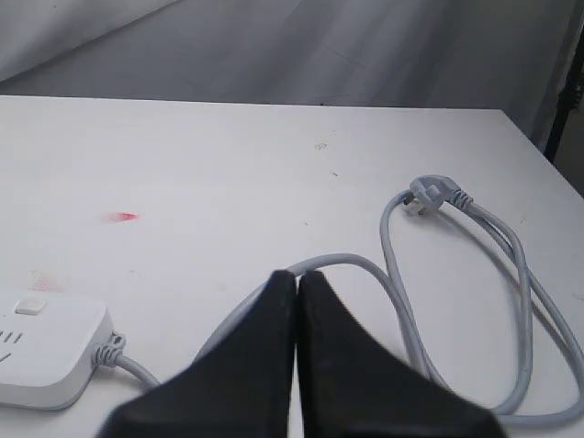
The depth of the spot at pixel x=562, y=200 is 48.9 cm.
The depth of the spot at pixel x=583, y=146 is 91.2 cm.
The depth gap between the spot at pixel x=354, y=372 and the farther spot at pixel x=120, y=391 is 22.2 cm.
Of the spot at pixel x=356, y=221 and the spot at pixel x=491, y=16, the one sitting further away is the spot at pixel x=491, y=16.
